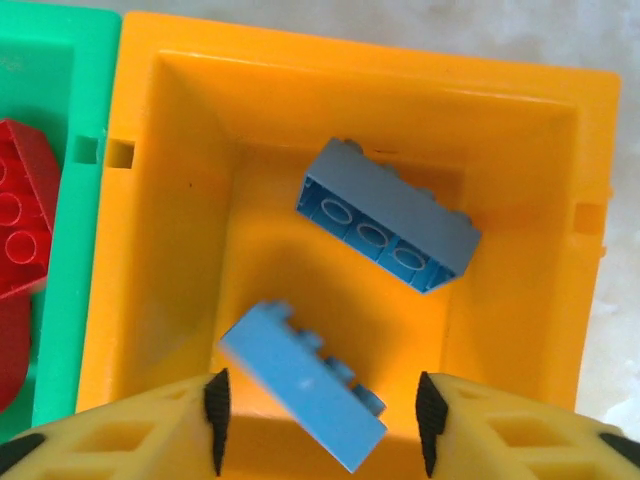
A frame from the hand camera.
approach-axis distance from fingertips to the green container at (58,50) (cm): 4.2
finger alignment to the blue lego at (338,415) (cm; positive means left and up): (-0.6, -4.0)
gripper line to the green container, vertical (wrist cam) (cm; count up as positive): 7.4
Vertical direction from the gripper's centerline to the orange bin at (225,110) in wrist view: up
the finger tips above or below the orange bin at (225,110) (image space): below
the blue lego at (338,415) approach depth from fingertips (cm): 2.7
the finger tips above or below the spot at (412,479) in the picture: above
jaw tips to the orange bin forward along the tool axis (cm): 6.8
